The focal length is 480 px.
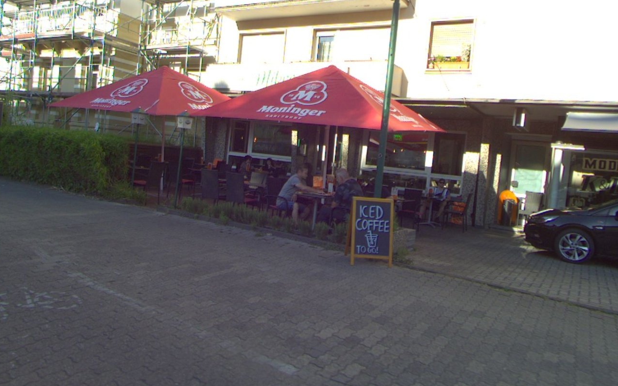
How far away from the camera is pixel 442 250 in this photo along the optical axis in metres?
8.69

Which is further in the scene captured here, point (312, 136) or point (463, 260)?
point (312, 136)

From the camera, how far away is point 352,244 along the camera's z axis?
6.15m

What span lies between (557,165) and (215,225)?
818 centimetres

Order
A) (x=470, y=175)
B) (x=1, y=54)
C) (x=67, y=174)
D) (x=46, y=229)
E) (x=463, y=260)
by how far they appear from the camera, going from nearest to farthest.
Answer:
(x=46, y=229)
(x=463, y=260)
(x=67, y=174)
(x=470, y=175)
(x=1, y=54)

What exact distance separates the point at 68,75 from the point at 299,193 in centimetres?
1687

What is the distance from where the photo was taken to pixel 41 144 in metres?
10.4

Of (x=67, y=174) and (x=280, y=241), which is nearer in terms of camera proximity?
(x=280, y=241)

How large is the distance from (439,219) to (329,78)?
17.4 feet

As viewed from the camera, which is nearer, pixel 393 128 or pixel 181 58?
pixel 393 128

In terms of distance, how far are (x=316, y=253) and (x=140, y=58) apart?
16037 millimetres

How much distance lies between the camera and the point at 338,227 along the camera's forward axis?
7294mm

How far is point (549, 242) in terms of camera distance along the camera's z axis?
9126 millimetres

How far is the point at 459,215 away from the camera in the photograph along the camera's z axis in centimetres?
1195

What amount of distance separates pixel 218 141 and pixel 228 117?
937 cm

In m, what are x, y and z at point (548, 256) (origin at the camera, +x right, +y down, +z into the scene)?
(4.67, 1.19, 9.49)

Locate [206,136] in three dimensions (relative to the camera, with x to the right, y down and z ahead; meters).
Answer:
(-3.79, -2.00, 17.34)

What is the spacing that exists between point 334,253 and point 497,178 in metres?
7.80

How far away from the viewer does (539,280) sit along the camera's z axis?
274 inches

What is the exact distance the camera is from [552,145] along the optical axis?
13.0 meters

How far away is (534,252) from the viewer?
983 centimetres

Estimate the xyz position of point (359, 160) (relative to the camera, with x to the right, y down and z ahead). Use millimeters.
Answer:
(1597, -985, 14948)

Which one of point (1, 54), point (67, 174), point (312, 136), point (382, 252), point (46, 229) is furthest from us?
point (1, 54)
